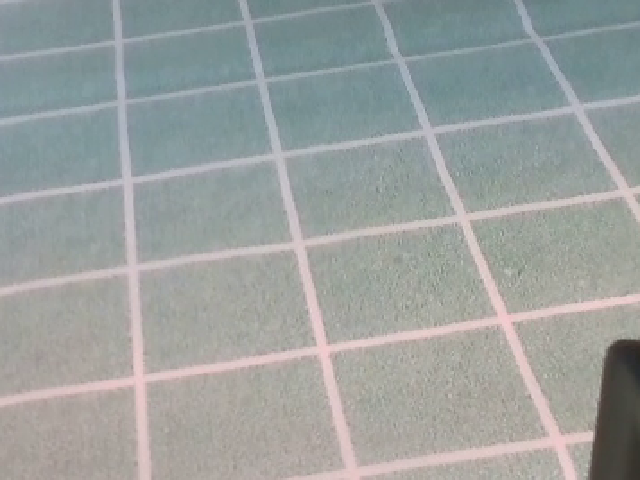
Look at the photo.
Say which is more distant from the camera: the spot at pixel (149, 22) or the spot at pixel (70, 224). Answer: the spot at pixel (149, 22)
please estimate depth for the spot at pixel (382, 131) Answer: 326 mm
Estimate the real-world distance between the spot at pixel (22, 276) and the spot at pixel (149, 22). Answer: 120 mm
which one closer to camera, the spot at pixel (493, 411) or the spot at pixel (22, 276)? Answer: the spot at pixel (493, 411)
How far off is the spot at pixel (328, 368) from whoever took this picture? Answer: 266 mm
